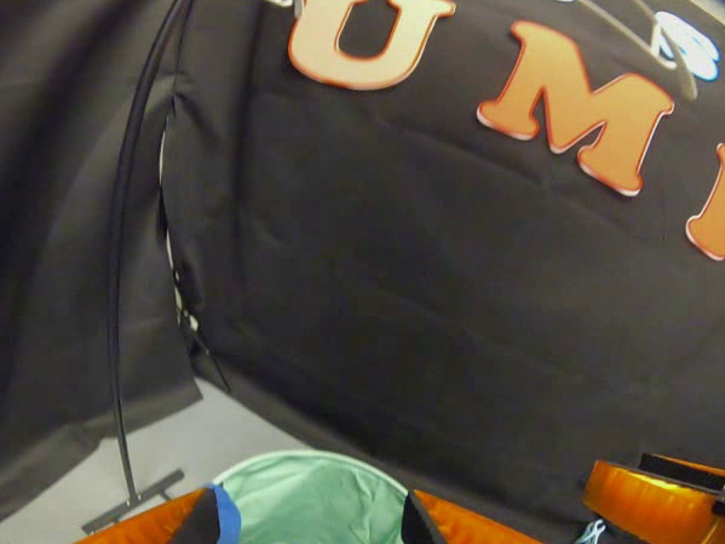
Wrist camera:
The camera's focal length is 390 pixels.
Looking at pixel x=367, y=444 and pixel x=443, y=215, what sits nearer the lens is pixel x=443, y=215.
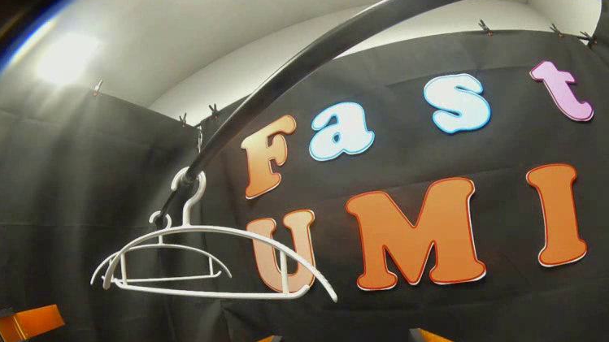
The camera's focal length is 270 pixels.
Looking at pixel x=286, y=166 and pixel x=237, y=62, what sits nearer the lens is pixel x=286, y=166.
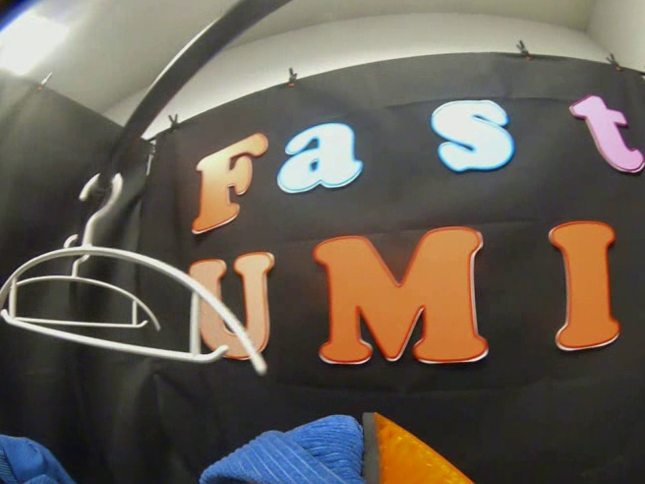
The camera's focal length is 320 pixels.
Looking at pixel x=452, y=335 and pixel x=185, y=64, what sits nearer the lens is pixel x=185, y=64.
